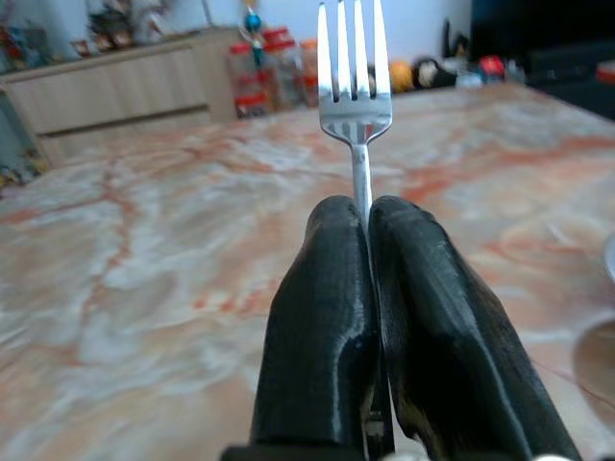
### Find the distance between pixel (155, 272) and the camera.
35.9 centimeters

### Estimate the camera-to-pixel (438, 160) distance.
47.7 centimeters

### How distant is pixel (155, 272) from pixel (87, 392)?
12.9 centimeters

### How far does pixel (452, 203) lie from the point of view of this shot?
38.0 centimeters

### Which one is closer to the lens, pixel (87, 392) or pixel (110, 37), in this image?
pixel (87, 392)

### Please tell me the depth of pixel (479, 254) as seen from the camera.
30.4 centimeters

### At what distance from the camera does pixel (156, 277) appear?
35.0 centimeters

